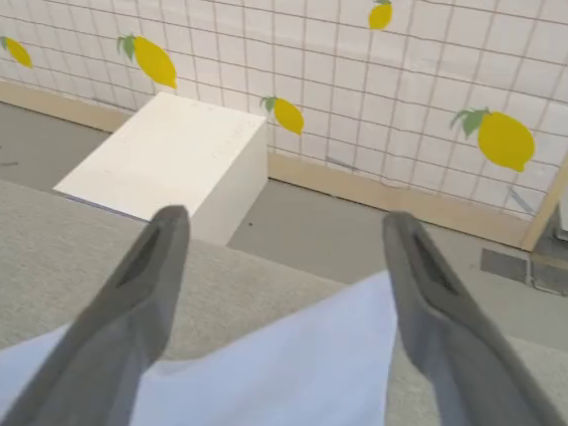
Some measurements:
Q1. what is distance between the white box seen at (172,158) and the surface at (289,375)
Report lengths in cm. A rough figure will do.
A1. about 56 cm

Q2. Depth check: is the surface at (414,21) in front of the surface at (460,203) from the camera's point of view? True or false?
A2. true

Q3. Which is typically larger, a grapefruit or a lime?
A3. A grapefruit

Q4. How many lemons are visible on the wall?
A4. Five

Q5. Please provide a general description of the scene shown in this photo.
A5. Two dark, blurred gripper fingers extend over a grey surface on which a piece of white cloth lies. Beyond it are a white object and a pale wall decorated with yellow lemons with green leaves.

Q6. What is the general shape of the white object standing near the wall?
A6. A rectangular box

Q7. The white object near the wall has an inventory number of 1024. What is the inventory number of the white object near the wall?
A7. 1024

